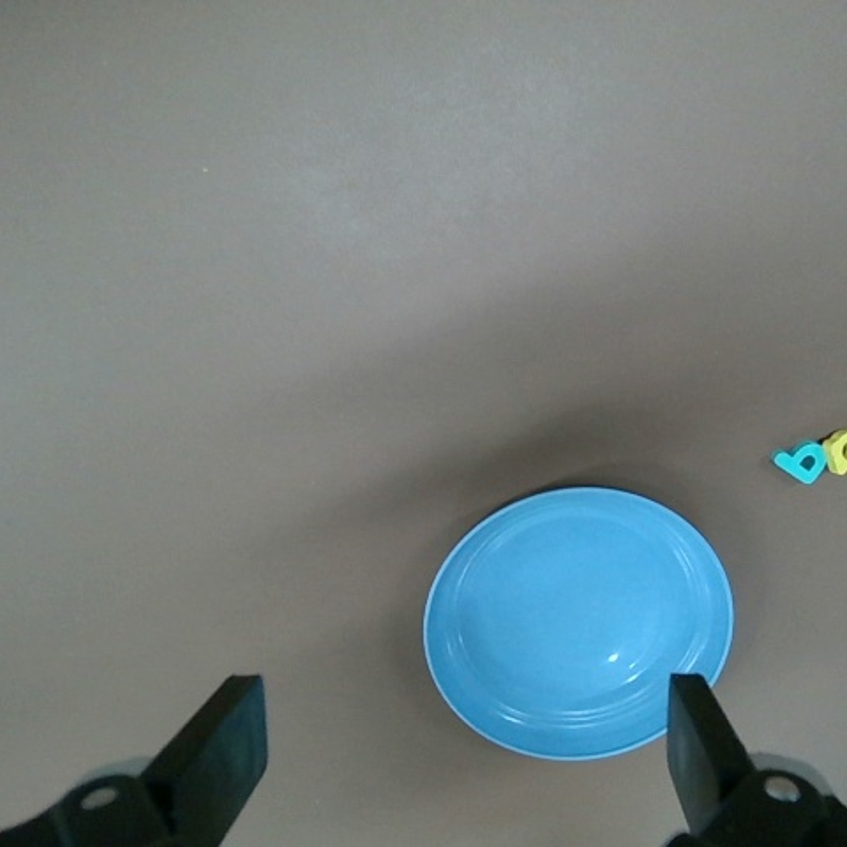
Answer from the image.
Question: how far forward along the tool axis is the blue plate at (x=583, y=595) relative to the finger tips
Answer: 27.9 cm

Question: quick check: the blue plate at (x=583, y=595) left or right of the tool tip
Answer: Right

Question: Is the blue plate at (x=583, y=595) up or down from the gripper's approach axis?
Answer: Down

